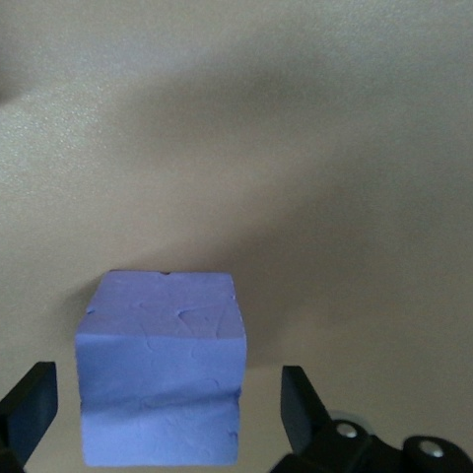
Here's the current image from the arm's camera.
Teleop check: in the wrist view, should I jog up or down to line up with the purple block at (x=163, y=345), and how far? Approximately 1.1 in up.
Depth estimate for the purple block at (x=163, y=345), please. It's roughly 5.2 in from the lens.
